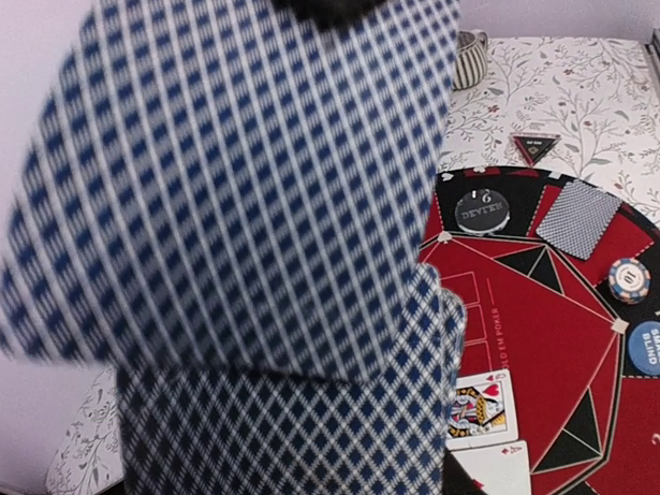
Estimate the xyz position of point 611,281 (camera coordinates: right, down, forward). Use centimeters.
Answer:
(24.0, 2.9, 24.8)

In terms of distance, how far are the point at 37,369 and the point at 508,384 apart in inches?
24.52

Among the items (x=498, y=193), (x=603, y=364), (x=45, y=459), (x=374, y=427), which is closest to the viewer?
(x=374, y=427)

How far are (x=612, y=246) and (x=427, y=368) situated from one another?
1.117 feet

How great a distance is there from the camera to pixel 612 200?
0.303 m

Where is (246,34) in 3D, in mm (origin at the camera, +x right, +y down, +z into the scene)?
(-13, -34, 51)

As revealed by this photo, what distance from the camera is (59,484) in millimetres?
387

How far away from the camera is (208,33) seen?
49 mm

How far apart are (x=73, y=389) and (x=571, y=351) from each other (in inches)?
26.58

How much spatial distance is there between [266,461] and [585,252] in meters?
0.350

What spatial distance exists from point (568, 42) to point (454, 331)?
72.0 centimetres

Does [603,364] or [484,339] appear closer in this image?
[603,364]

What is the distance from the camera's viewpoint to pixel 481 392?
0.878ft

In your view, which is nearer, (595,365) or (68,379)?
(595,365)

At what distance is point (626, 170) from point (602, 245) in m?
0.118

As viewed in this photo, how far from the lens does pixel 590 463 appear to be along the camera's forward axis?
0.631 feet

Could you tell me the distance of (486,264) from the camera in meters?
0.338

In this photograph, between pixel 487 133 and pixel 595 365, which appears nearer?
pixel 595 365

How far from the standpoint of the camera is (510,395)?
0.255 meters

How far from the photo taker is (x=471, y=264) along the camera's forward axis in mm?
346

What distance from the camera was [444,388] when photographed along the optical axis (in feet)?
0.190

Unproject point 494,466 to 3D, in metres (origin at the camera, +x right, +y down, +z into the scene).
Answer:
(0.126, 0.167, 0.226)

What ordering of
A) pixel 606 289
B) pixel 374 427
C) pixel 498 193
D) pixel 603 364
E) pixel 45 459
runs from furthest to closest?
pixel 45 459, pixel 498 193, pixel 606 289, pixel 603 364, pixel 374 427
